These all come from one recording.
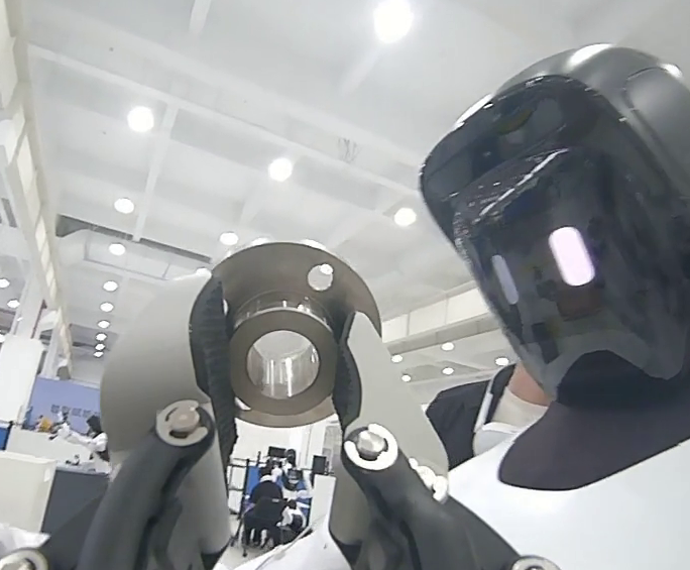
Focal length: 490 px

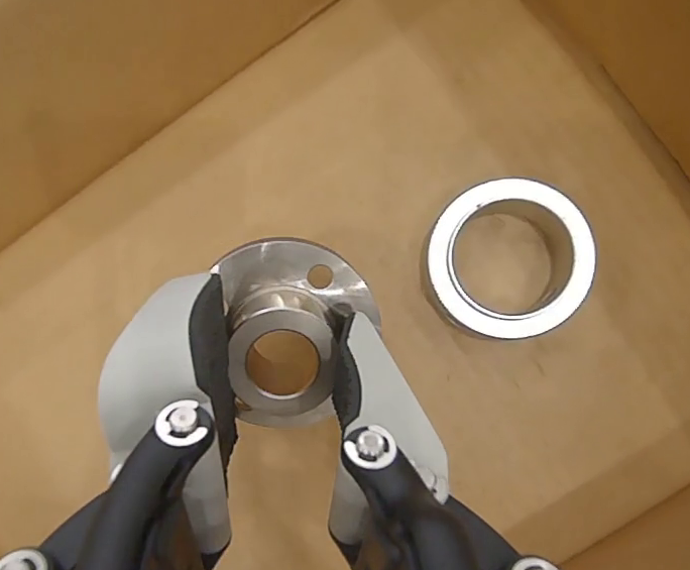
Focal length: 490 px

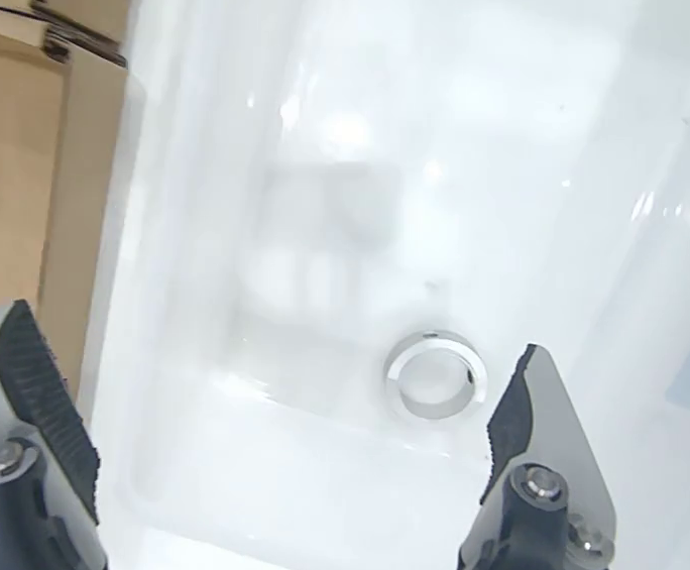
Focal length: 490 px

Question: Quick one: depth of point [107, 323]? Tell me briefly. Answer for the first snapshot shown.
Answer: Depth: 7.60m.

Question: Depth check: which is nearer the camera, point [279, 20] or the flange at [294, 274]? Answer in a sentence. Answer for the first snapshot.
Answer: The flange at [294, 274] is nearer.

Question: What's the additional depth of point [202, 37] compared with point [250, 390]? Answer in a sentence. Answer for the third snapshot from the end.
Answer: The gap is 4.83m.

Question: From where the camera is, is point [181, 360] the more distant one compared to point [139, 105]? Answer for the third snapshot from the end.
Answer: no

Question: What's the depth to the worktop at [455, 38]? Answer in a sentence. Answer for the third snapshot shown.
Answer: It's roughly 0.22m from the lens.

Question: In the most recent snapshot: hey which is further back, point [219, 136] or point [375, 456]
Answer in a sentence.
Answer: That would be point [375, 456].

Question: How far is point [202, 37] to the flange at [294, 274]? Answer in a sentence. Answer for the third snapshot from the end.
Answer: My estimate is 5.64m.

